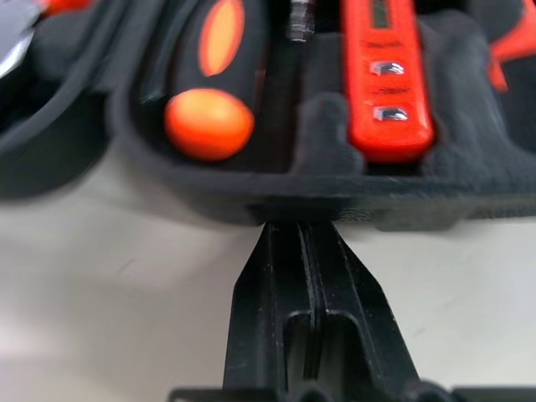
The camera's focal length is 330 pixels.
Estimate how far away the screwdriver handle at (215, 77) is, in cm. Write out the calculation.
Real size ≈ 2.5 cm
Endpoints: (171, 72), (257, 83)
Apparent size = √((257 − 171)² + (83 − 72)²) = 87 px
Depth = focal length × real size / apparent size = 330 × 2.5 / 87 = 9.5 cm
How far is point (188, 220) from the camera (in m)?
0.107
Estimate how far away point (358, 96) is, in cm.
8.7
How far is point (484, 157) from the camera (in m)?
0.076
